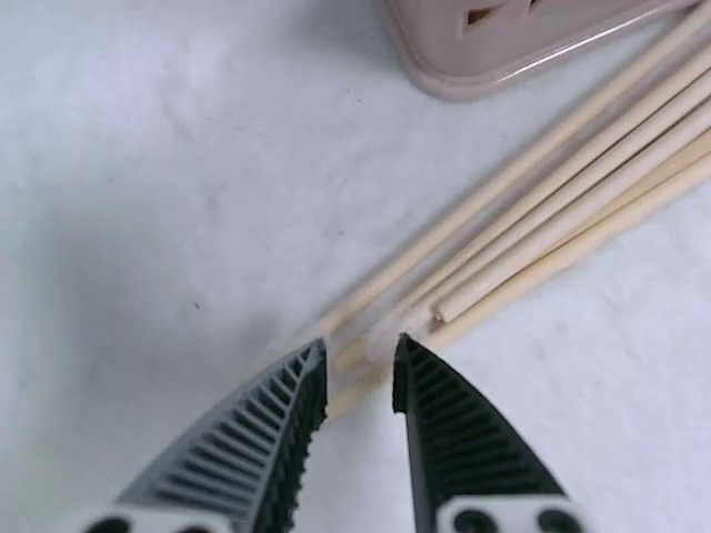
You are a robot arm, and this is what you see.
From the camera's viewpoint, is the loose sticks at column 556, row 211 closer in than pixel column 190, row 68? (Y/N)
Y.

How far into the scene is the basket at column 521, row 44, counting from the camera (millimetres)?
Approximately 151 mm.

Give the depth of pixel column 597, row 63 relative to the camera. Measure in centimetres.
The depth is 15.6 cm.

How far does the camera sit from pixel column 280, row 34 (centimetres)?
It's about 17.3 cm away.

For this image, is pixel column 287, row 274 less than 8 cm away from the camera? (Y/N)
N.

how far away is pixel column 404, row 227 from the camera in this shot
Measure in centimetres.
The depth is 15.5 cm.

